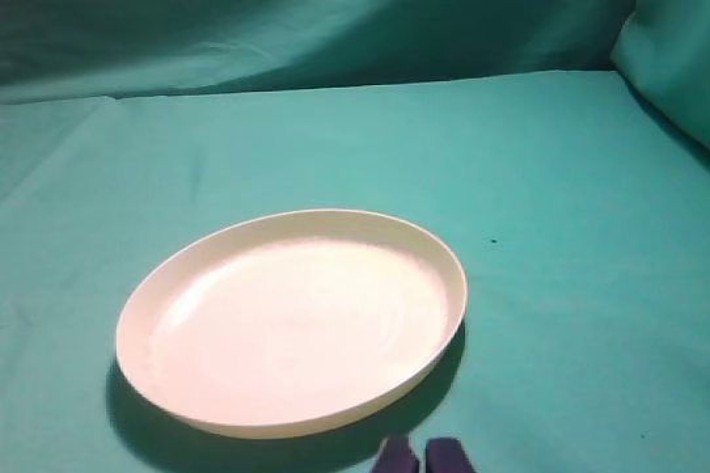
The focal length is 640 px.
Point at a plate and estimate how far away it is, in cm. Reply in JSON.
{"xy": [291, 316], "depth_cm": 35.3}
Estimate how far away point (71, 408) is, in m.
0.32
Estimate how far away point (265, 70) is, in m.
0.62
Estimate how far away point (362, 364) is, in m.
0.32
